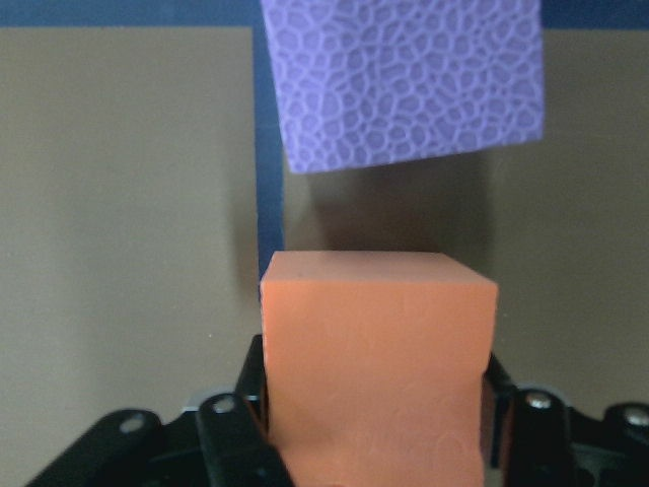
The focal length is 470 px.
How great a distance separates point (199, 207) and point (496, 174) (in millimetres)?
110

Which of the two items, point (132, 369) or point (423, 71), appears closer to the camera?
point (423, 71)

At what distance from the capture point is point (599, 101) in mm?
167

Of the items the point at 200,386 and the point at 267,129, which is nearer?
the point at 267,129

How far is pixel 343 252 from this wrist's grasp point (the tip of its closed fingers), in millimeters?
40

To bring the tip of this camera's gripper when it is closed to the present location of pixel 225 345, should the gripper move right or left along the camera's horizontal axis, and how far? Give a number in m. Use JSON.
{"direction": "left", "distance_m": 0.054}

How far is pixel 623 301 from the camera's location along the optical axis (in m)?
0.184

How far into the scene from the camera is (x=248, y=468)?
0.080 metres

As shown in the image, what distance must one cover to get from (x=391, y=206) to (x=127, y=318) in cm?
11.3

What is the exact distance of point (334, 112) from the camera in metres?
0.104

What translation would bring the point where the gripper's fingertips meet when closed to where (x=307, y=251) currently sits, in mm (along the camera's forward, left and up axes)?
(21, 21, 35)

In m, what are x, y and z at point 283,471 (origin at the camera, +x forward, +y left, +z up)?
(0.080, 0.008, -0.039)

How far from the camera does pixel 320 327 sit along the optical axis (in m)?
0.125

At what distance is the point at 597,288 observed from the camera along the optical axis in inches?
7.21

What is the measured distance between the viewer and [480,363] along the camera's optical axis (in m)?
0.128

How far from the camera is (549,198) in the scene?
17.5cm

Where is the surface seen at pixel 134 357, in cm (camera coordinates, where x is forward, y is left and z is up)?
(19.2, 8.0, -4.7)

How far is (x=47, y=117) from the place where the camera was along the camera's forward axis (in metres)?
0.169

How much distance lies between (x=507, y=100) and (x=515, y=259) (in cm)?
9.1

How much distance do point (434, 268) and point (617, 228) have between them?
0.276 ft

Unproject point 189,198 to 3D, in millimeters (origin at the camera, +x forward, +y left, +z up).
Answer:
(176, 53, 16)

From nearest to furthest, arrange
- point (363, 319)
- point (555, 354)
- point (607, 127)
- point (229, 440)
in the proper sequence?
1. point (229, 440)
2. point (363, 319)
3. point (607, 127)
4. point (555, 354)

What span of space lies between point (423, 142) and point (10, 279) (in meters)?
0.170

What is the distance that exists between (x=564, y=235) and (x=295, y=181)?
103mm

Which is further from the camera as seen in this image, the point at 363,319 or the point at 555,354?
the point at 555,354

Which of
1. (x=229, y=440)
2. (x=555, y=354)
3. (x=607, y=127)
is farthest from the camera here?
(x=555, y=354)

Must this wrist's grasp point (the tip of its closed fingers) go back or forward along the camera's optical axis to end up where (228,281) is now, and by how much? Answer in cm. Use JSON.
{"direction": "forward", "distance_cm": 2.5}
